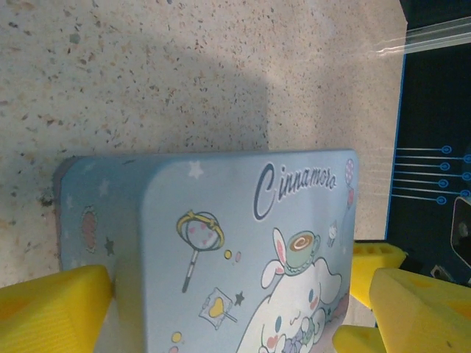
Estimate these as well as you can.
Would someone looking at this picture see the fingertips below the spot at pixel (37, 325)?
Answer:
no
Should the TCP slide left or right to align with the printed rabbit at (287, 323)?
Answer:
right
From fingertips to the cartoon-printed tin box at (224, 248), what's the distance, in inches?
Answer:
approximately 0.6 in
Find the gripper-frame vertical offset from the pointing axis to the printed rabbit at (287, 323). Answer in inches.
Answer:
down 2.3 in
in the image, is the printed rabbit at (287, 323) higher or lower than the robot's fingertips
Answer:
lower
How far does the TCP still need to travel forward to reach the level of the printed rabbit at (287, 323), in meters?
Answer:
approximately 0.027 m
